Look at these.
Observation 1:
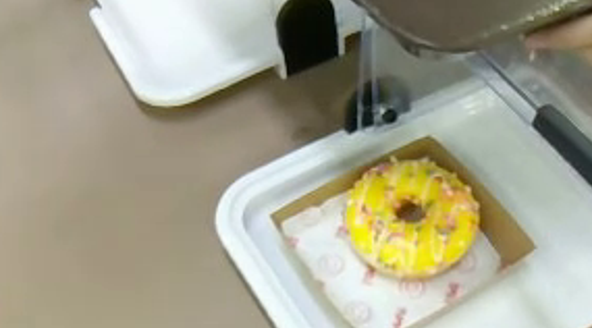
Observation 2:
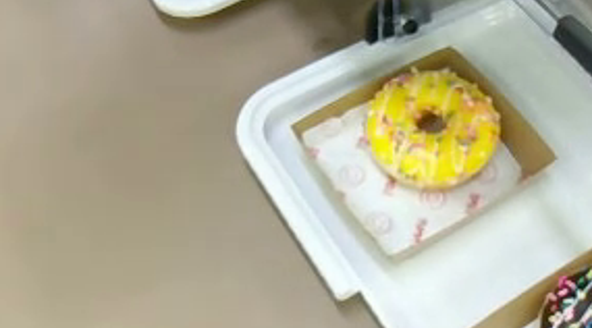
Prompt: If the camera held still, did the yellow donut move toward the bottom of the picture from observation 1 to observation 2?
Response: no

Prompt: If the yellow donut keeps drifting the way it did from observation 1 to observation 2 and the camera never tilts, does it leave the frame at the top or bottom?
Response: top

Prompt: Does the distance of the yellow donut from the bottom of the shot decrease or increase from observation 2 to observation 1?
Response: decrease

